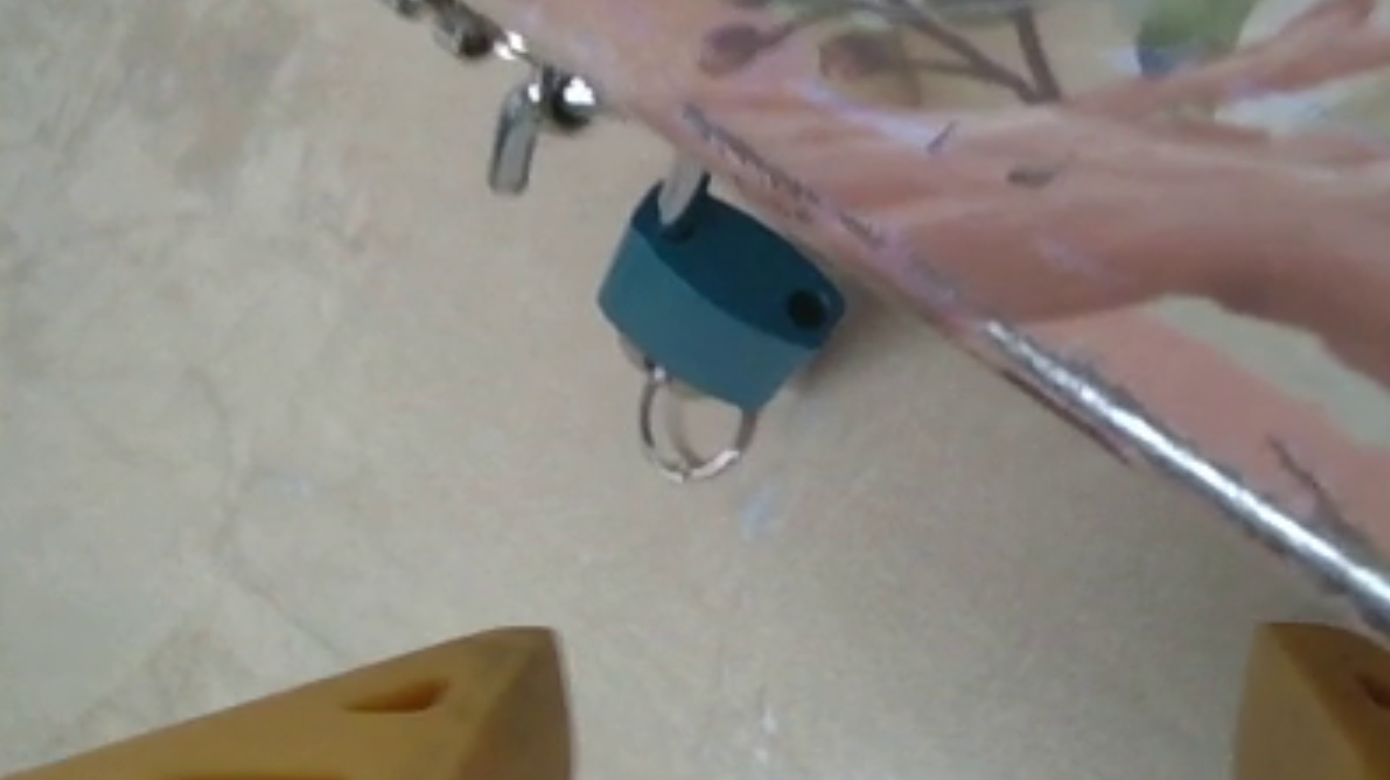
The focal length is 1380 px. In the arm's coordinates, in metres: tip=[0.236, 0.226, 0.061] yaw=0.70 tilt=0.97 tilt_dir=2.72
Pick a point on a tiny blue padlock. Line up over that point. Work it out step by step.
Tiny blue padlock: pixel (709, 292)
Where the gripper would land: (1192, 702)
Offset right in the picture ≈ -0.040 m
Offset up in the picture ≈ 0.041 m
Picture right, in the arm's axes = (cos(yaw), sin(yaw)) = (cos(0.70), sin(0.70)) = (0.765, 0.644)
Picture up, in the arm's axes = (-sin(yaw), cos(yaw)) = (-0.644, 0.765)
Move = offset right · picture right + offset up · picture up = -0.040 · (0.765, 0.644) + 0.041 · (-0.644, 0.765) = (-0.057, 0.006) m
New position = tip + move = (0.236, 0.226) + (-0.057, 0.006) = (0.179, 0.232) m
Distance to move = √((-0.057)² + 0.006²) = 0.057 m
Lined up before moving (within 0.02 m)? 0.057 ≥ 0.02, so no
